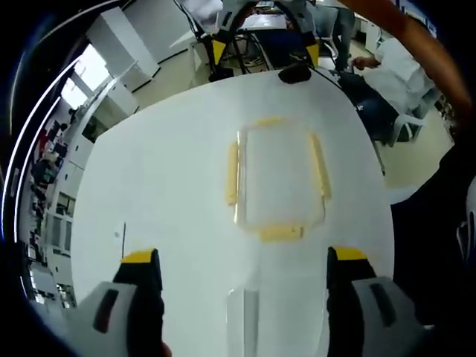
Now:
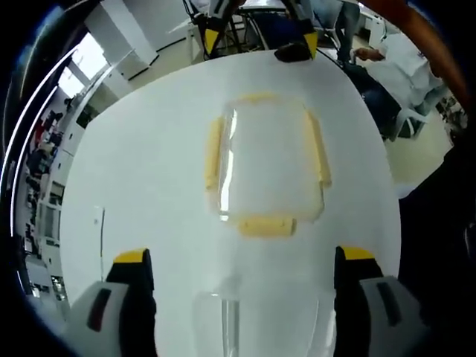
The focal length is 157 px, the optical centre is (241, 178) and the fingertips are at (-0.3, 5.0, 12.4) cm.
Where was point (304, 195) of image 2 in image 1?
[309, 206]
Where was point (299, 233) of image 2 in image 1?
[307, 237]
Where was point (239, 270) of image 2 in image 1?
[258, 271]
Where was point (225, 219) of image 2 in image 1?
[243, 228]
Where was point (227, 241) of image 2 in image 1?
[246, 246]
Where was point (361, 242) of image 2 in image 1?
[356, 244]
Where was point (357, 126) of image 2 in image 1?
[354, 144]
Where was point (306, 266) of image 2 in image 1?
[313, 266]
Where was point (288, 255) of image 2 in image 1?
[298, 256]
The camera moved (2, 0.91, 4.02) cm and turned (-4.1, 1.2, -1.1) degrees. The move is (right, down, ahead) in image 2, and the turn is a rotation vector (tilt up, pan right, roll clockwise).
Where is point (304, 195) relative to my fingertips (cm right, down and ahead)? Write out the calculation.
Same point in image 1: (309, 206)
Lens distortion: small
With the camera's turn undone = (309, 206) rotated by (4.1, -1.2, 1.1) degrees = (304, 196)
Parallax in y = 196 - 195 = 1 px, too small to triangulate
Estimated depth: about 18.4 cm
Right of the camera: about 7.8 cm
Down from the camera: about 2.1 cm
From the fingertips = (right, down, depth) - fingertips = (7.8, 2.1, 18.4) - (-0.3, 5.0, 12.4) = (8.1, -2.9, 6.0) cm
Between the fingers? no
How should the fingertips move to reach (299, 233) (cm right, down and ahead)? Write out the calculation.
Same point in image 1: (307, 237)
Lens distortion: too large to triangulate
Estimated depth: about 17.1 cm
Right of the camera: about 6.9 cm
Down from the camera: about 6.6 cm
From the fingertips = (right, down, depth) - fingertips = (6.9, 6.6, 17.1) - (-0.3, 5.0, 12.4) = (7.2, 1.6, 4.7) cm
Between the fingers? no
